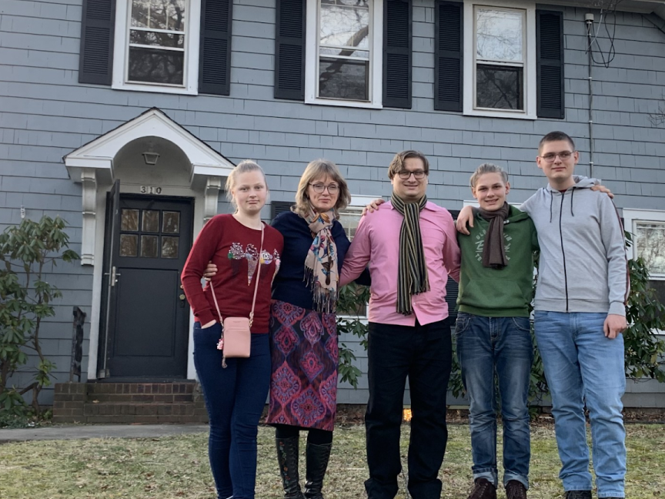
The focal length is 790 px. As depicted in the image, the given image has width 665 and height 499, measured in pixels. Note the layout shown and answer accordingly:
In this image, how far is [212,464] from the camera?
3.32 meters

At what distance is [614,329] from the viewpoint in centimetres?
331

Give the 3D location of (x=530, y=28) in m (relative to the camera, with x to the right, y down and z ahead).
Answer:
(2.42, -2.70, 9.55)

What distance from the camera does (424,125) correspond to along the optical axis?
30.1ft

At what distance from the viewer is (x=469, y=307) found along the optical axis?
3560mm

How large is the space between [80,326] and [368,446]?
511 cm

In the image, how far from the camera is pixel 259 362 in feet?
10.7

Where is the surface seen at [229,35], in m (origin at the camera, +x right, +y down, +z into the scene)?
(-1.15, -2.39, 8.91)

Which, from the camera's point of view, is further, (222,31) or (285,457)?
(222,31)

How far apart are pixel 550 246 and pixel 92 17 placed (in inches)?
266

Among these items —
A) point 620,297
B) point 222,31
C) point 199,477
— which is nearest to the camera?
point 620,297

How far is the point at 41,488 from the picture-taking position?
14.3 ft

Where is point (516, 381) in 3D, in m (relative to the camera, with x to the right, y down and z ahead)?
(0.81, 0.58, 3.46)

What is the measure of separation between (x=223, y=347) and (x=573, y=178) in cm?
177

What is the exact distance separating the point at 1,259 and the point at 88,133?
64.6 inches

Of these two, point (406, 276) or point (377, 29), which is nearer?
point (406, 276)

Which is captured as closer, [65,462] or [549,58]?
[65,462]

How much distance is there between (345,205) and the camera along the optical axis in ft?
12.0

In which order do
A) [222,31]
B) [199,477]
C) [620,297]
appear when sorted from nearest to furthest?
[620,297], [199,477], [222,31]

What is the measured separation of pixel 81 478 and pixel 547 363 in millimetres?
2803

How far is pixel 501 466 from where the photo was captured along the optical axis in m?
4.92

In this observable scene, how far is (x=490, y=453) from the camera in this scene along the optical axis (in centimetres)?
348

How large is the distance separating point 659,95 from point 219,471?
836 cm
